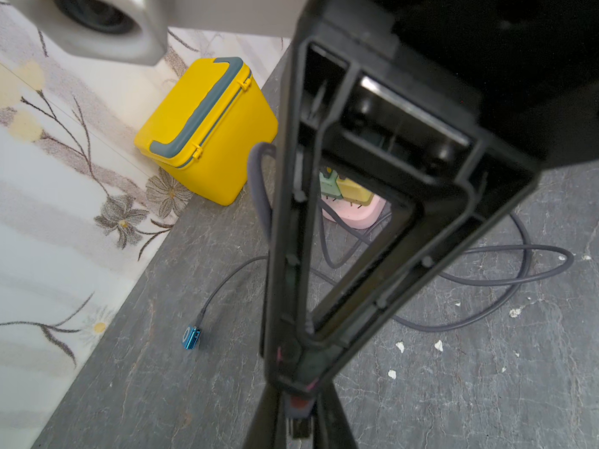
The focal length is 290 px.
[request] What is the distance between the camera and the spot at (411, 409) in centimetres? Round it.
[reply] Approximately 31 cm
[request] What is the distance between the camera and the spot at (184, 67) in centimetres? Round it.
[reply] Approximately 61 cm
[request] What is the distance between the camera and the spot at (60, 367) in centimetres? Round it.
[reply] Approximately 53 cm
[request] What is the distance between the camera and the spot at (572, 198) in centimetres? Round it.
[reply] Approximately 34 cm
